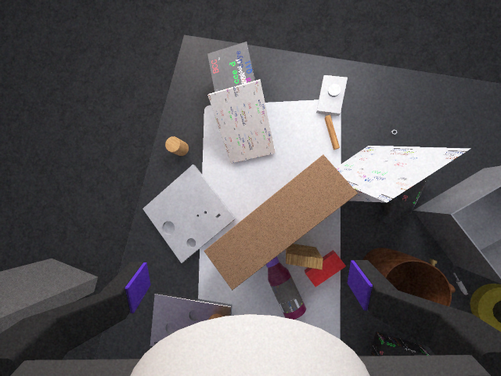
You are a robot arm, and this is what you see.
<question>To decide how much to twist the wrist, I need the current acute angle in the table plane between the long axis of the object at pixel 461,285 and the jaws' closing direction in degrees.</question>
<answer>64°</answer>
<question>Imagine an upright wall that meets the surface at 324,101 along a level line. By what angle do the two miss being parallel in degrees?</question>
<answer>90°</answer>
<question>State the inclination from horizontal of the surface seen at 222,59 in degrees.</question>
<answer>0°</answer>
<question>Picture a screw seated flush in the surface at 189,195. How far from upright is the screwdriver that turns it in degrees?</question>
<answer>0°</answer>
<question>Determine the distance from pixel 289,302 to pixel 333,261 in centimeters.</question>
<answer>12.7 centimeters</answer>
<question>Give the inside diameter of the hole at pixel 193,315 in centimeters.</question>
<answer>2.5 centimeters</answer>
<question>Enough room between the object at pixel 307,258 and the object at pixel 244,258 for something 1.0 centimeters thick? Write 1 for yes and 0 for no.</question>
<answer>1</answer>
